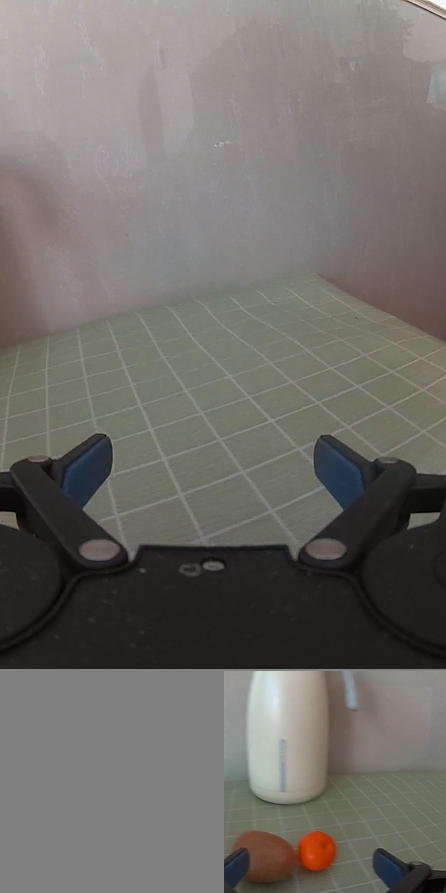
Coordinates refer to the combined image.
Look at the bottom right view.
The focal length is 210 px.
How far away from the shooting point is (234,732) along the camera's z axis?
0.37 metres

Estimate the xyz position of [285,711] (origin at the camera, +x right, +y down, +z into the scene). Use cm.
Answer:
(-6.4, -9.5, 27.1)

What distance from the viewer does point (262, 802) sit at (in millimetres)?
318

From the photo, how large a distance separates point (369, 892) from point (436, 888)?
0.366ft

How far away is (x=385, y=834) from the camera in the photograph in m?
0.27

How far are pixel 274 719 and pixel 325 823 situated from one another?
15.5cm

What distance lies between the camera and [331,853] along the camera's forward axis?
0.20 metres

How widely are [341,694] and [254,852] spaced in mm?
349

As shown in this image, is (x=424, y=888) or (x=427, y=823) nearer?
(x=424, y=888)

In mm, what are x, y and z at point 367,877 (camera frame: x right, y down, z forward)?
(35, 94, 199)

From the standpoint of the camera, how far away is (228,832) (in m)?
0.24

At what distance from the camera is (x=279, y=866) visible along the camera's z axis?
16.6cm

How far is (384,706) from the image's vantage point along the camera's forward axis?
0.45m

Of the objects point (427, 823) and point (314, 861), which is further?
point (427, 823)

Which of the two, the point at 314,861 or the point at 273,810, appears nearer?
the point at 314,861

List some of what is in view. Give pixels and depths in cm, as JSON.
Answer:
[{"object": "green checked tablecloth", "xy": [398, 819], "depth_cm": 30.4}, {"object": "brown kiwi", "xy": [268, 864], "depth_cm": 16.4}, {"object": "small tangerine", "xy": [316, 850], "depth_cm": 18.9}]

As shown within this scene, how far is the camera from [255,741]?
288 millimetres

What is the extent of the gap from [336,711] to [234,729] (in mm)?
205
